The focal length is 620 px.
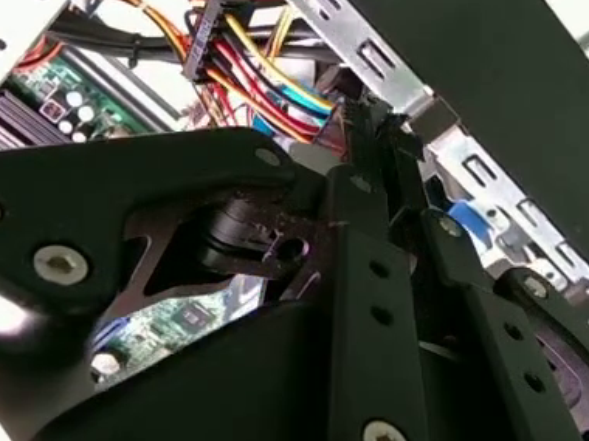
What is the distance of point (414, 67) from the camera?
0.160 metres

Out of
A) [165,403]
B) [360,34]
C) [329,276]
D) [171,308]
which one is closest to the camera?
[165,403]

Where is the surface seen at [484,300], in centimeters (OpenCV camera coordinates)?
(3.1, 1.3, 9.8)

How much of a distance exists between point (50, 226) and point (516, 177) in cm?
13.9

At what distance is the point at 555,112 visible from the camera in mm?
164

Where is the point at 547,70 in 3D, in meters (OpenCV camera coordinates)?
(0.068, -0.040, 0.158)

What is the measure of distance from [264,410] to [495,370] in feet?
0.109

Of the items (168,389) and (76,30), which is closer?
(168,389)

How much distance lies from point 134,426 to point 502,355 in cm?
5.1

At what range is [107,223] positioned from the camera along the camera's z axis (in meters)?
0.080

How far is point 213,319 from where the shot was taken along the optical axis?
0.427m

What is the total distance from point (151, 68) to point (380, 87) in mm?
204

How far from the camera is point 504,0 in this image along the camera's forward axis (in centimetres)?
14.8

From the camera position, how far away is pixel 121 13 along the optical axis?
32.4cm

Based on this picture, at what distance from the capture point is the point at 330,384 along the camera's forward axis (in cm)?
7.0

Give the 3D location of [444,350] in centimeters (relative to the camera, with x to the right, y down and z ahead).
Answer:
(2.3, 2.0, 9.5)

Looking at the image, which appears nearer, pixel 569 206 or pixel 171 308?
pixel 569 206

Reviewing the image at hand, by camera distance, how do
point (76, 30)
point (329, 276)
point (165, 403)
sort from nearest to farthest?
point (165, 403) → point (329, 276) → point (76, 30)

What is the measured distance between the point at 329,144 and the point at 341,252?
66mm

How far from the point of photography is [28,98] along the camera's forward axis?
34.2cm

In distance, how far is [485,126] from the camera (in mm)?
168

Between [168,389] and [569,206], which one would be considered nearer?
[168,389]

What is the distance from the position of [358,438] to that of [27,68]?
323 mm
